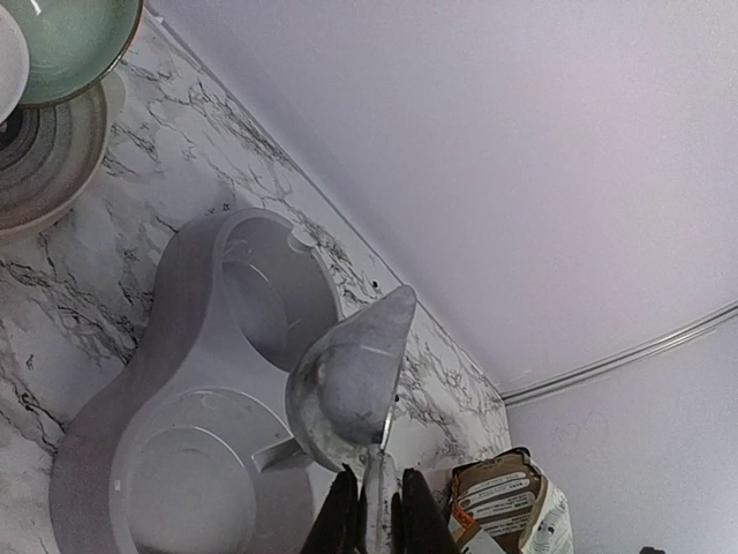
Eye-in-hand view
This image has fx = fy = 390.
So which is further, the surface at column 246, row 231 or the feeder at pixel column 196, row 416?
the surface at column 246, row 231
Next: depth of the surface at column 284, row 59 minus depth of the surface at column 92, row 338.
0.215 meters
is the surface at column 189, row 199 more distant from the lens than the surface at column 480, row 361
Reply YES or NO.
NO
Estimate the camera's range to the surface at column 118, row 347.
0.194 meters
What distance is there between the surface at column 189, row 199 and the surface at column 118, row 347?
0.143 meters
